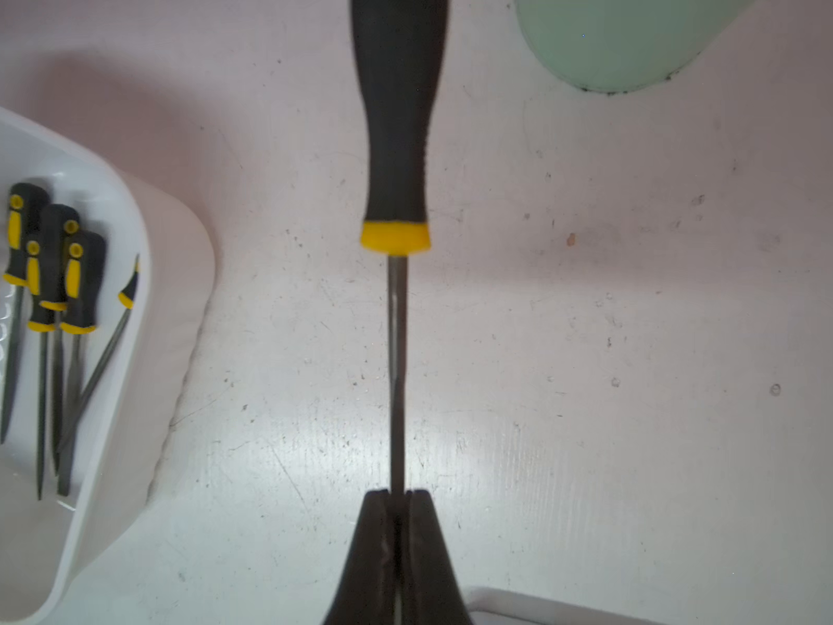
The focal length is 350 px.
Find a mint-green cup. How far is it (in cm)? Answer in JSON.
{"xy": [614, 46], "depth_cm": 15.4}
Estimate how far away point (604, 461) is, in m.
0.200
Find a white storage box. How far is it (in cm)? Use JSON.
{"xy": [6, 548], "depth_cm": 21.8}
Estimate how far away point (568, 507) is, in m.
0.205
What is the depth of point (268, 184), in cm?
21.3
